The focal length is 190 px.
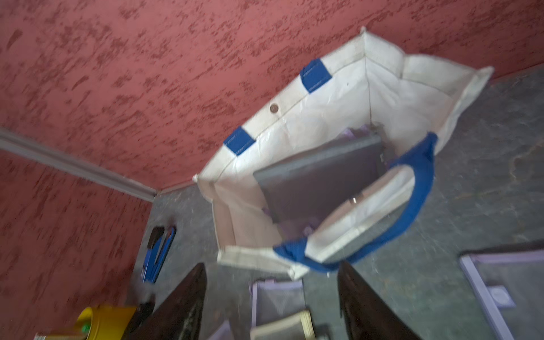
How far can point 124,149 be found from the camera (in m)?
0.567

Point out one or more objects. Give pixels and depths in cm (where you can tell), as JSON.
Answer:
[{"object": "canvas bag", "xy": [382, 76], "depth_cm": 25.5}, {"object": "pencil pouch", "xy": [318, 176]}]

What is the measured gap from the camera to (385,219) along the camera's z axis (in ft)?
1.145

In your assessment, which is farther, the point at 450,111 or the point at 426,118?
the point at 426,118

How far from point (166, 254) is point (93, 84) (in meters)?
0.464

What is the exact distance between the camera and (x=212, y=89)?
0.387 metres

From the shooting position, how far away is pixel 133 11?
10.81 inches

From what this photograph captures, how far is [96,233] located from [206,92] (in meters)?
0.617

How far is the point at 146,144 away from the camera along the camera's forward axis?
1.797ft

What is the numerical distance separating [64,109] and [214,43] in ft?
1.327

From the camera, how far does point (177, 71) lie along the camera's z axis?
35.5 cm

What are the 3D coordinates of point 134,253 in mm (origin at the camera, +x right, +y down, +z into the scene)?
(-506, 308, 717)

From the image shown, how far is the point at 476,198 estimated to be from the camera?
30.0 cm

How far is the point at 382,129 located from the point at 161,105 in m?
0.452

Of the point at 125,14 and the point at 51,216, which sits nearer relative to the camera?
the point at 125,14

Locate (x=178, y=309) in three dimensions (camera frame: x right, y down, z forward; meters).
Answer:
(-0.032, 0.047, 0.067)

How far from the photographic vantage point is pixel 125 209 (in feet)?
2.389

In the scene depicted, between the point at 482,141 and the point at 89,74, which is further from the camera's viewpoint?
the point at 89,74
